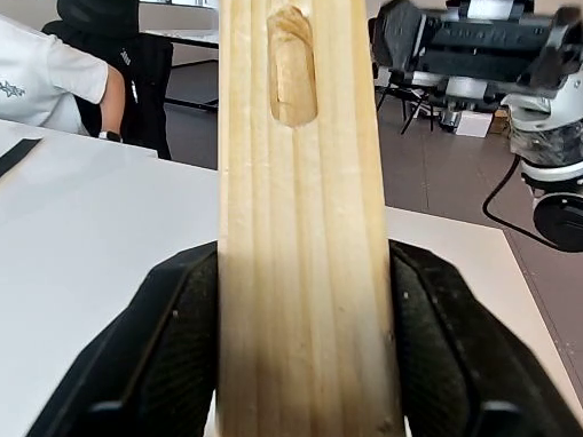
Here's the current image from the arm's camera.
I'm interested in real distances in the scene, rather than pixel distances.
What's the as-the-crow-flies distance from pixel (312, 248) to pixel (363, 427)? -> Just about 3.9 centimetres.
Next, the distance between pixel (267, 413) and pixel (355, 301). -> They're about 3.0 centimetres apart.
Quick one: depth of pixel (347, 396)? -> It's 7.3 centimetres away.
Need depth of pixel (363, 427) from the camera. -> 7.3 centimetres.
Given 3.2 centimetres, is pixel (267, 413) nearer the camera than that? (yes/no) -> No.
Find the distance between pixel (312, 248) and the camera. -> Close to 8.1 centimetres.
